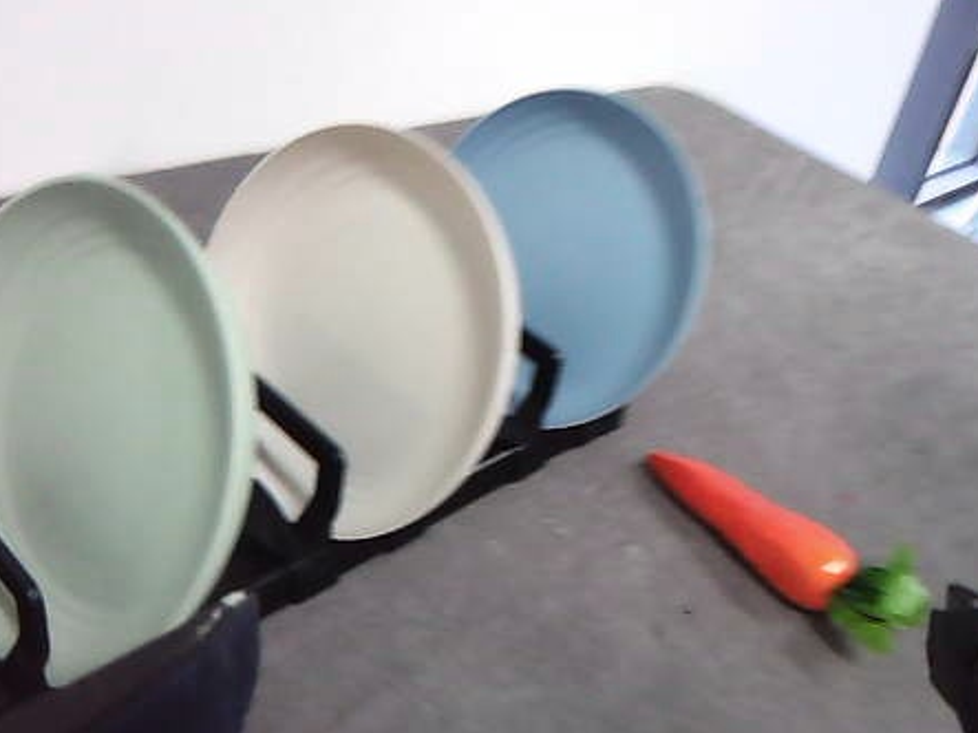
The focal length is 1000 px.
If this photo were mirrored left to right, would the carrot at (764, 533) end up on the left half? Yes.
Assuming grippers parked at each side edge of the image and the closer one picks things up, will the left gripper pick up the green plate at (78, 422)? Yes.
